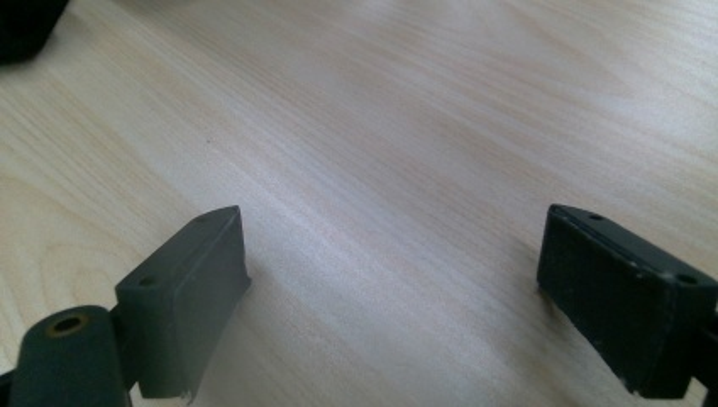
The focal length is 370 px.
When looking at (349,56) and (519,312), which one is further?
(349,56)

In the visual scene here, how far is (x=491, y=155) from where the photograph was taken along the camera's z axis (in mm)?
152

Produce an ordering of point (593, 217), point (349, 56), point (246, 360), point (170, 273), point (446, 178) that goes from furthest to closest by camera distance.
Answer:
1. point (349, 56)
2. point (446, 178)
3. point (246, 360)
4. point (593, 217)
5. point (170, 273)

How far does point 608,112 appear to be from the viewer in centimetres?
15.9

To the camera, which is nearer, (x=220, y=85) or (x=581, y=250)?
(x=581, y=250)

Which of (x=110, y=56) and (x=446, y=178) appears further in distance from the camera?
(x=110, y=56)

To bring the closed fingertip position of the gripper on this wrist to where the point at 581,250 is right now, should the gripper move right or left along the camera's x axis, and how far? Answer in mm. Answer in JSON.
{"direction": "right", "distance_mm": 41}

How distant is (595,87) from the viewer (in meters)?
0.166

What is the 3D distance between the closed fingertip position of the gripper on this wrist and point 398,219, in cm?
2.8

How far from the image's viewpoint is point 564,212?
9.0 centimetres

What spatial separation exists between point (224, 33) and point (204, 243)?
0.159 meters

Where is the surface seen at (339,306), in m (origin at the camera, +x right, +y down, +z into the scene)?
(-0.006, 0.035, 0.126)

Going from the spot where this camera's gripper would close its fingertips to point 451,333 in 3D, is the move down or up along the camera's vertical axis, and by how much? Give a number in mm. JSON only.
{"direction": "down", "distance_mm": 36}

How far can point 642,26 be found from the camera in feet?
0.601

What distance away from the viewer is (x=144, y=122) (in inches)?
6.67

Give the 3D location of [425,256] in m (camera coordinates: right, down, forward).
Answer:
(0.024, 0.019, 0.133)

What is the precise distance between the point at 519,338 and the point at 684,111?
12.7 cm

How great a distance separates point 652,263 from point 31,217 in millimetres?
205

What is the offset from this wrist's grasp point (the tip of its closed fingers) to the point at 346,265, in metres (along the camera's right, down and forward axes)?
(-0.013, 0.016, 0.020)

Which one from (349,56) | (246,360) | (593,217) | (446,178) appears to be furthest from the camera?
(349,56)

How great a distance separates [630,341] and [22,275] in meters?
0.191

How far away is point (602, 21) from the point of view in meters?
0.186

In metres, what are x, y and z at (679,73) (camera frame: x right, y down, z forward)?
(0.147, -0.059, 0.167)

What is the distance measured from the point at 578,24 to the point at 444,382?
184 mm

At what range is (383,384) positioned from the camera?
11.4 cm

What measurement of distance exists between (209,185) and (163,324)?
96mm

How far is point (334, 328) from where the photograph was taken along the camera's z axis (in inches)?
4.81
